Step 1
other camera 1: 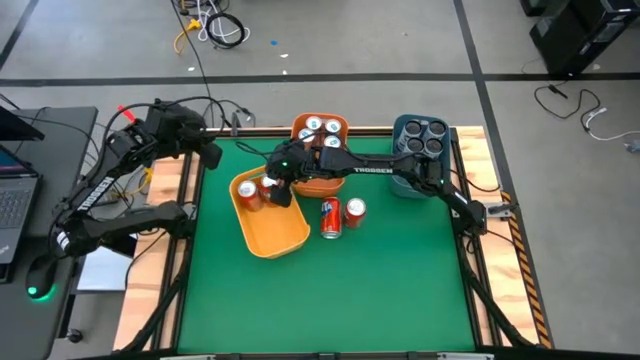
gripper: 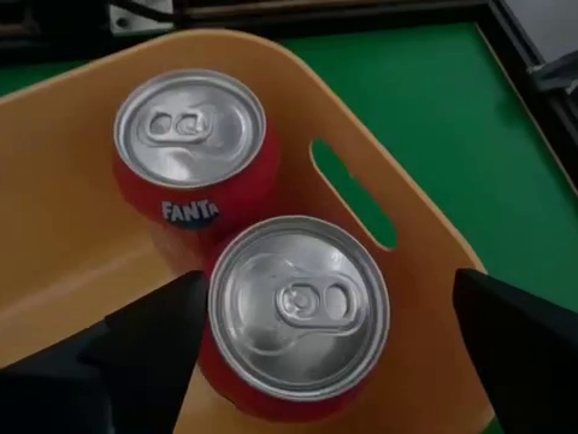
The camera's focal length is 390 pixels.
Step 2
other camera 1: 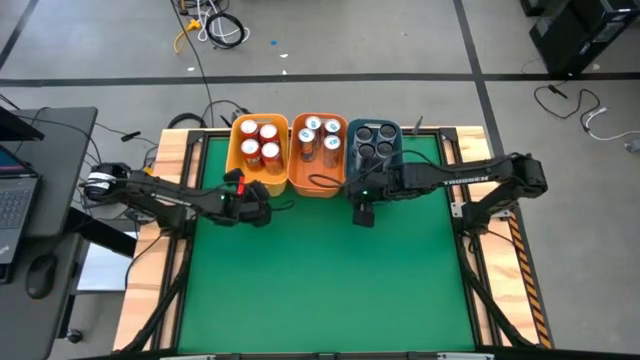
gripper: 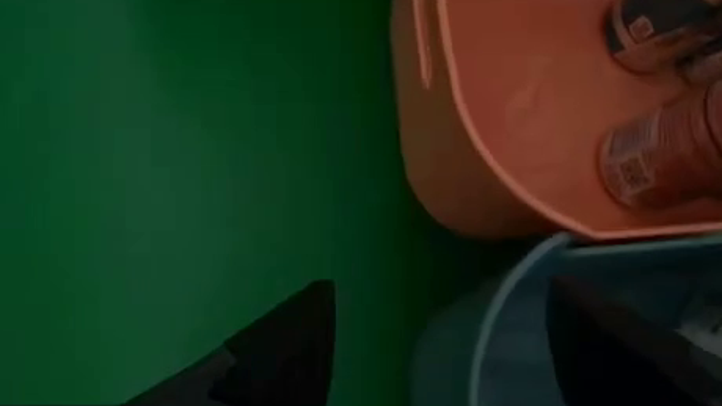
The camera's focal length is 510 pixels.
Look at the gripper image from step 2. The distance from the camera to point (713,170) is 0.219 m.
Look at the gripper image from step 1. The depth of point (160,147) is 0.139 m.
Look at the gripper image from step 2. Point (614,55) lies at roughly 0.298 m from the camera.
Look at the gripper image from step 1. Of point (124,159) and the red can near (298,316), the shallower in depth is the red can near (298,316).
